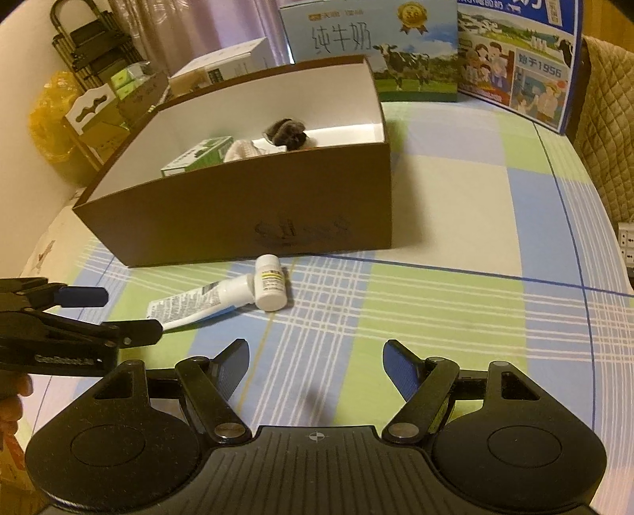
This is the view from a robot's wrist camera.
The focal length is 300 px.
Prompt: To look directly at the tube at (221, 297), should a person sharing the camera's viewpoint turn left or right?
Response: left

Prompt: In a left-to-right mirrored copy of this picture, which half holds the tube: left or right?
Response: right

